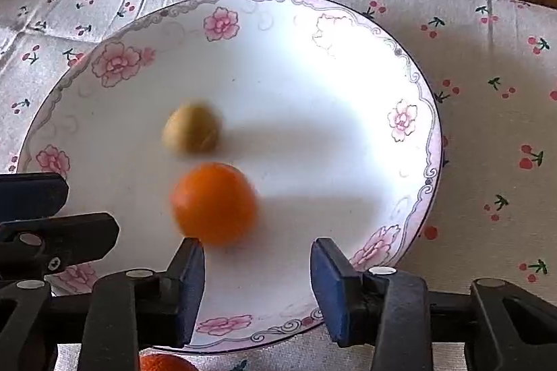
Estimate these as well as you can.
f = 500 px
Before the grasp: does the small tan-brown fruit at <191, 129> fit within a 0.01m grip aperture? True or false?
Answer:
false
What's the straight distance from the white plate at <323, 60> over to the small tan-brown fruit at <191, 129>, in m? Just the number.
Answer:
0.073
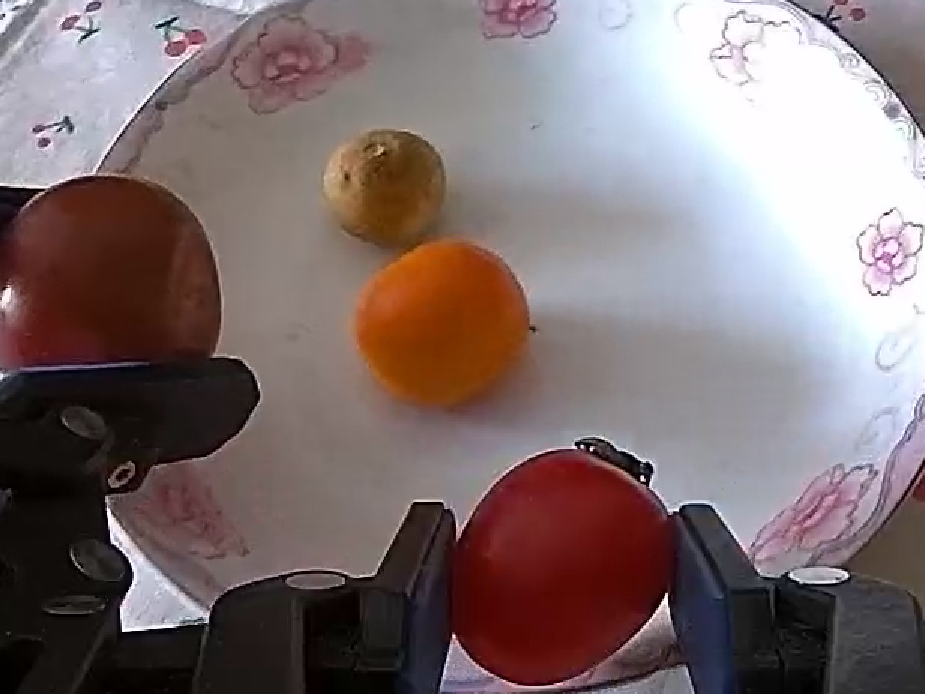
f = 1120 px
Before the grasp: does the small brown fruit at <383, 187> fit within a 0.055m grip aperture? True or false?
Answer:
true
What's the straight distance from the small orange at <442, 320> over to the small brown fruit at <383, 187>, in m? Just the number.
Answer:
0.039
